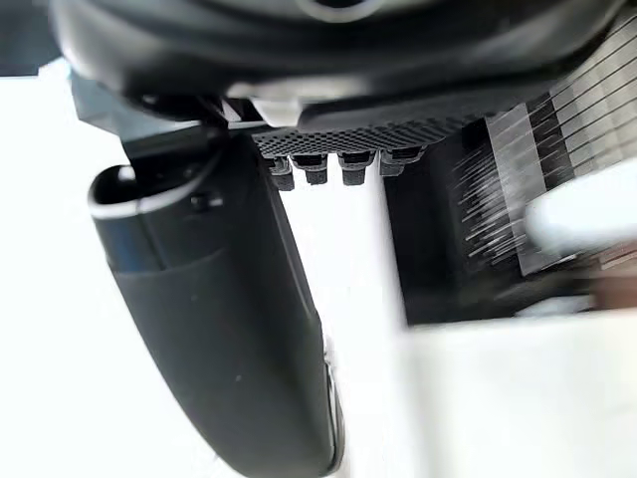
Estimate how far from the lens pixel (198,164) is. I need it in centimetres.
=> 5.2 centimetres
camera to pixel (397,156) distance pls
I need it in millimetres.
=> 127 millimetres
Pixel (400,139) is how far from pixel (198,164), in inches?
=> 2.4 inches
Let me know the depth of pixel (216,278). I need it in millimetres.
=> 54 millimetres
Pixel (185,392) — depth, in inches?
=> 2.6 inches
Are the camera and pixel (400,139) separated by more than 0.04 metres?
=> Yes
